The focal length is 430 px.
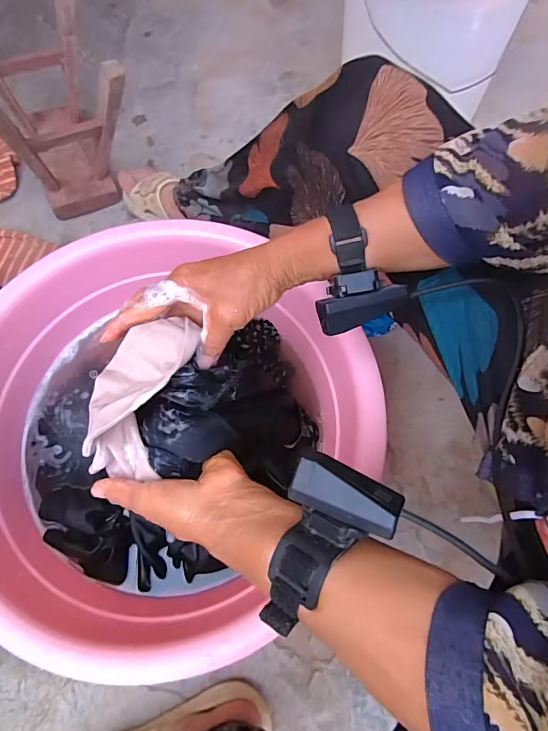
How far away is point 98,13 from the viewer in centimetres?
97.0

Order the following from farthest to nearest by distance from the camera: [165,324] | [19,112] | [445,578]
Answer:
[19,112] > [165,324] > [445,578]

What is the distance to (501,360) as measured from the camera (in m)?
0.383

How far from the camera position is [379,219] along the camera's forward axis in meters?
0.338

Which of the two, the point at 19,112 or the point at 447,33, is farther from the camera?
the point at 19,112

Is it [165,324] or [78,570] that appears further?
[78,570]

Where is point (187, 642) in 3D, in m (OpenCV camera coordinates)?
(-0.079, 0.240, 0.378)

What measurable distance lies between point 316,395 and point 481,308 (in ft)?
0.827

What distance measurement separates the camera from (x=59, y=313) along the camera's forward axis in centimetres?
54.3

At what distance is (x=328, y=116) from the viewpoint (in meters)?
0.395

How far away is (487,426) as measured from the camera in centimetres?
38.0

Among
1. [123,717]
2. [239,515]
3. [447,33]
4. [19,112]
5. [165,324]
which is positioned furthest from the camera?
[19,112]

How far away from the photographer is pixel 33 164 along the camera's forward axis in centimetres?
65.8

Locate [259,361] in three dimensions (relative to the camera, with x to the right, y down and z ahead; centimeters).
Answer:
(-2.5, -0.7, 58.3)

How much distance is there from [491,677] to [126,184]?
816 mm

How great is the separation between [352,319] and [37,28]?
1.116 meters

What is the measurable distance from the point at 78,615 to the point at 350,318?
37.9 cm

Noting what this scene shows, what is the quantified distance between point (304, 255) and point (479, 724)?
29.2 centimetres

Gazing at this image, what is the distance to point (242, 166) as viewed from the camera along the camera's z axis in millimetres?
549

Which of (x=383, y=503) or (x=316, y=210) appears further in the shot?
(x=316, y=210)

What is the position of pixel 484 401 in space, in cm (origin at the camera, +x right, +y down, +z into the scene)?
(17.4, 2.9, 38.5)

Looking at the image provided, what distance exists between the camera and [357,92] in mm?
374

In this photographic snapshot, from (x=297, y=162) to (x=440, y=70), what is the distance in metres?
0.377
